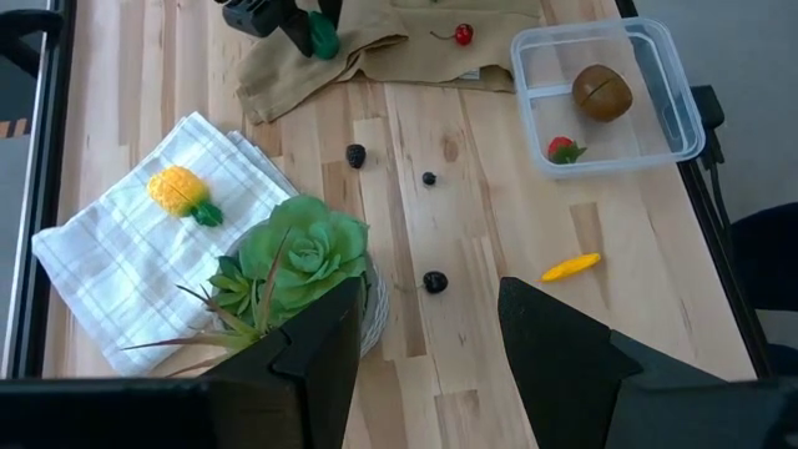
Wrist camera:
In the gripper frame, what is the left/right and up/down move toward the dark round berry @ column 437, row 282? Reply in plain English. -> The sideways and vertical offset from the gripper's axis to the dark round berry @ column 437, row 282 is 2.5 cm right and 14.0 cm down.
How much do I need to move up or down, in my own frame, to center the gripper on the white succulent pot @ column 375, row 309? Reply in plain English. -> For the arm to point straight at the white succulent pot @ column 375, row 309, its up/down shift in the gripper's own frame is 10.9 cm down.
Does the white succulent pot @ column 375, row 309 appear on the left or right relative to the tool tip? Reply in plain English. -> Horizontally, the white succulent pot @ column 375, row 309 is offset from the gripper to the left.
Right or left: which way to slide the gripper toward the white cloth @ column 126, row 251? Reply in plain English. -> The white cloth @ column 126, row 251 is positioned to the gripper's left.
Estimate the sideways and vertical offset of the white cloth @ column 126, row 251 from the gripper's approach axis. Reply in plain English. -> The alignment correction needed for the white cloth @ column 126, row 251 in the tool frame is 31.0 cm left and 11.7 cm down.
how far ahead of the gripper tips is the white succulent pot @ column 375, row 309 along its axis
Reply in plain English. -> Along the tool axis, the white succulent pot @ column 375, row 309 sits beyond the tool tip by 17.3 cm.
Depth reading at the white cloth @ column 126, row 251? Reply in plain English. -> The camera sees the white cloth @ column 126, row 251 at a depth of 43.5 cm.
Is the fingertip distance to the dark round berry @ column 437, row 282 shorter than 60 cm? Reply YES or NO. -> YES.
